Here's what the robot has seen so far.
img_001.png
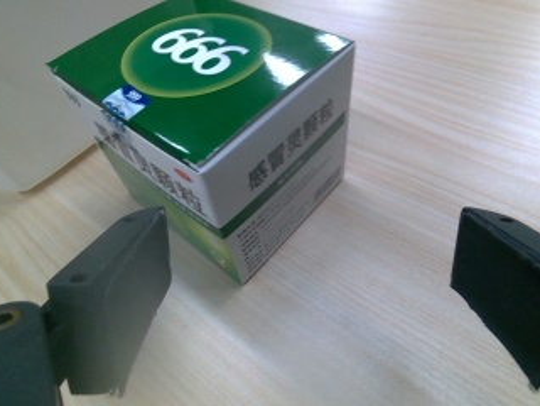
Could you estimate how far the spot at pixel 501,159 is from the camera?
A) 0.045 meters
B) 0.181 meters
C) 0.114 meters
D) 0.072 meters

B) 0.181 meters

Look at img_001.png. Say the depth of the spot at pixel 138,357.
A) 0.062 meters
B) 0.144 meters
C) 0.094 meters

B) 0.144 meters

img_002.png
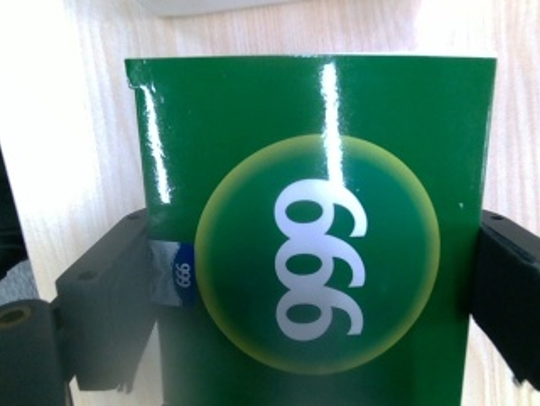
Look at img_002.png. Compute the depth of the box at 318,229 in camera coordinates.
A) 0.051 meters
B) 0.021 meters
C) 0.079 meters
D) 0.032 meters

C) 0.079 meters

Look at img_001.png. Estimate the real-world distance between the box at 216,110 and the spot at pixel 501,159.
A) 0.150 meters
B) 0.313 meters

A) 0.150 meters

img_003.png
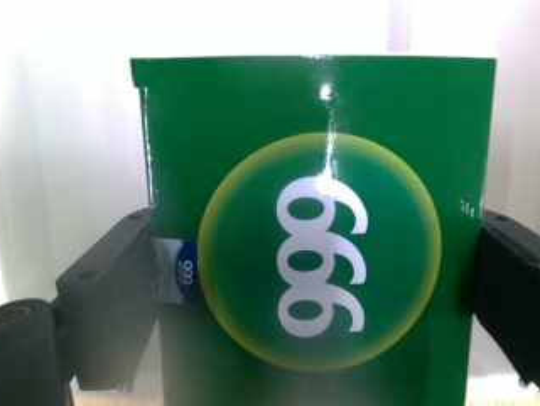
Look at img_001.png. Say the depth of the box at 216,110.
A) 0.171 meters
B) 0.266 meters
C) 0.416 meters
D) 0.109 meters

D) 0.109 meters

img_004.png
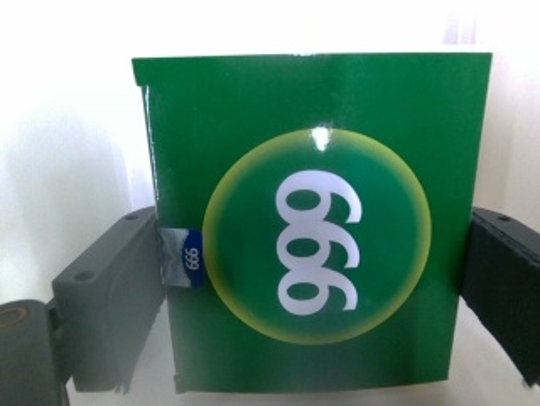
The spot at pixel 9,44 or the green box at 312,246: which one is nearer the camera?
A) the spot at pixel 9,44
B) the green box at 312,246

B) the green box at 312,246

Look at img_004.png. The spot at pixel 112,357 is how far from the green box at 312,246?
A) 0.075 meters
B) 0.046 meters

B) 0.046 meters

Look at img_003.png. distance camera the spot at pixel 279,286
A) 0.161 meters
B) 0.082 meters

B) 0.082 meters

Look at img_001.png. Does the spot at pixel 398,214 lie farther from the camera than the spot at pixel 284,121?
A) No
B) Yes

B) Yes

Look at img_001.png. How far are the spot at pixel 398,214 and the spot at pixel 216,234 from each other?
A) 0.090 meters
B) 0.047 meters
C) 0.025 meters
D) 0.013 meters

A) 0.090 meters

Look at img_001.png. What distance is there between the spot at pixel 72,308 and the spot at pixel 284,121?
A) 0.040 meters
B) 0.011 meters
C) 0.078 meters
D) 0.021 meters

C) 0.078 meters

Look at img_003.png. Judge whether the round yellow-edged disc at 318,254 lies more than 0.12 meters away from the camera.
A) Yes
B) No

B) No

